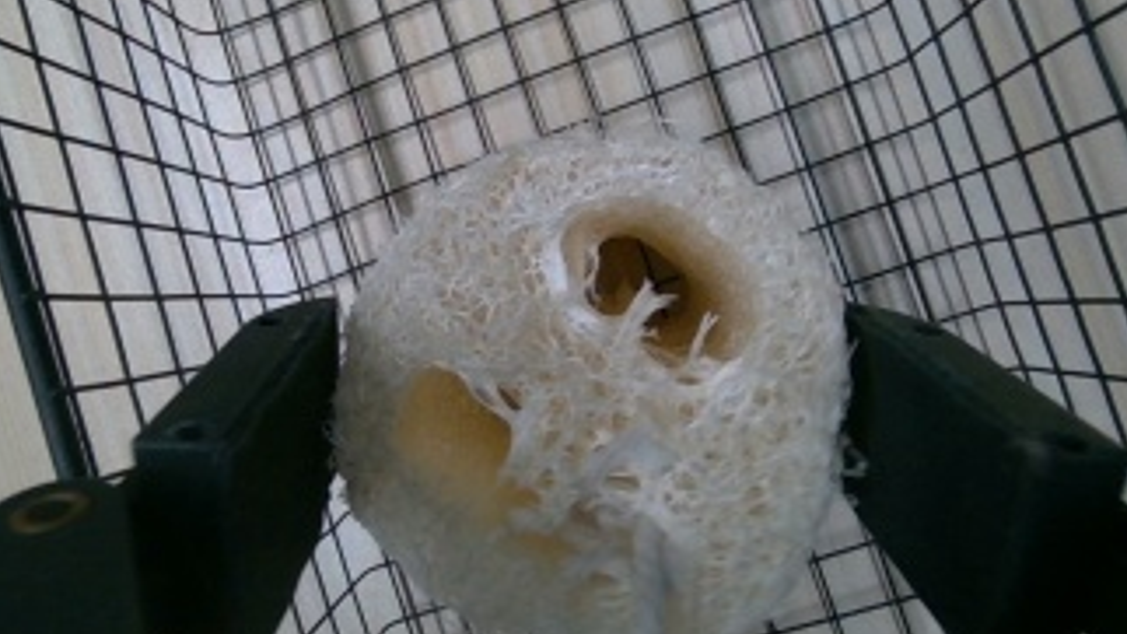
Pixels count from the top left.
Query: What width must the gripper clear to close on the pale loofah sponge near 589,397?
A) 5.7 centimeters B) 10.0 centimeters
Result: A
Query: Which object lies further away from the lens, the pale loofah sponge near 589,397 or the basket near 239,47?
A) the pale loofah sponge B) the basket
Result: B
